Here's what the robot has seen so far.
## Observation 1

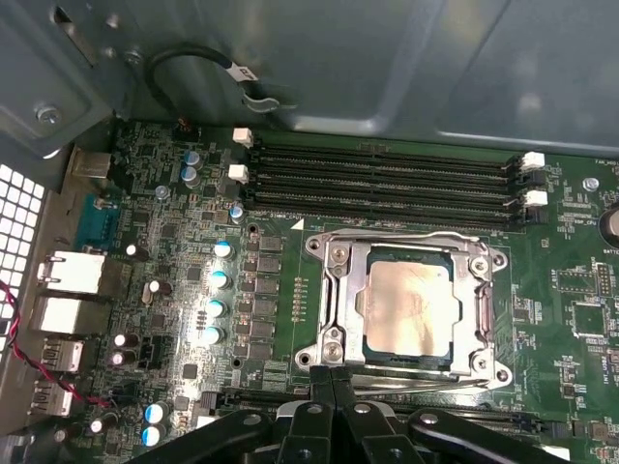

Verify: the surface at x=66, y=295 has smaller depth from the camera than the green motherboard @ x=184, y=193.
yep
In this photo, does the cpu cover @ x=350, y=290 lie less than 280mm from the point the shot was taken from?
yep
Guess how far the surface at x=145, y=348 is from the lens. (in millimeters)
174mm
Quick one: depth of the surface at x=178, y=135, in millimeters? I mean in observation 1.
209mm
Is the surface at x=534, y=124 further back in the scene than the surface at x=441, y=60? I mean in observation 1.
yep
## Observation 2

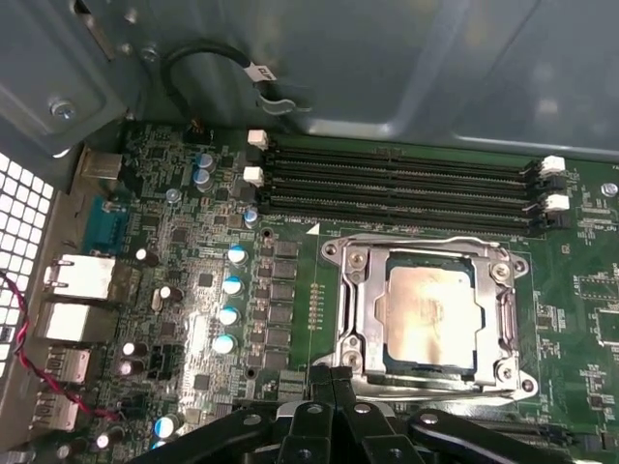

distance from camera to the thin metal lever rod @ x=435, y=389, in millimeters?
171mm
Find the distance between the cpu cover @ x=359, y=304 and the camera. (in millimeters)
177mm
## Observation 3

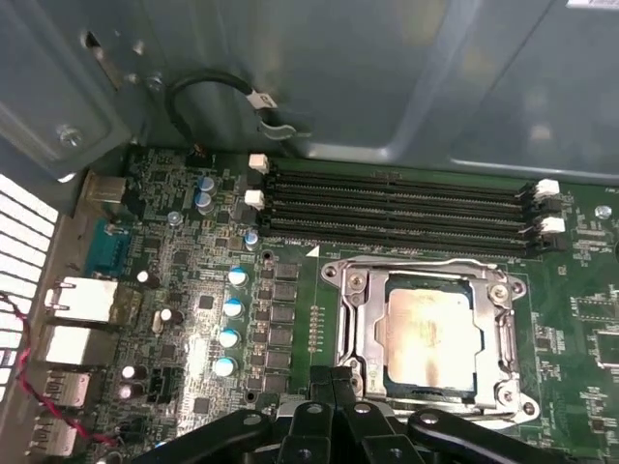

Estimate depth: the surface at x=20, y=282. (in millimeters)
139mm
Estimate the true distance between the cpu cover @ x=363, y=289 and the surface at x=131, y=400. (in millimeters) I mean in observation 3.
117mm
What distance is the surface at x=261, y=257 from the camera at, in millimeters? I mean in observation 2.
187mm
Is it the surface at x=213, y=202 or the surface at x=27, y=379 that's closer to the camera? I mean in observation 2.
the surface at x=27, y=379
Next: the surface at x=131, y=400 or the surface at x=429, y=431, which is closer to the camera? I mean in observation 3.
the surface at x=429, y=431
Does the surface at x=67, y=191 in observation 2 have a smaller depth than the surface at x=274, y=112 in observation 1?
yep
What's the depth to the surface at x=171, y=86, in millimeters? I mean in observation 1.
179mm
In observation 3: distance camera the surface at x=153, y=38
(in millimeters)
142mm
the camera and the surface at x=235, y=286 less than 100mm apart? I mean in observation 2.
nope
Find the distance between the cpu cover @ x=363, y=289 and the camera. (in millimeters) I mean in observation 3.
185mm
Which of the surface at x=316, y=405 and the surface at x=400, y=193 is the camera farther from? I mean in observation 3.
the surface at x=400, y=193
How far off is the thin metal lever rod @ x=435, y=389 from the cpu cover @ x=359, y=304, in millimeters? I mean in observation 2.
50mm
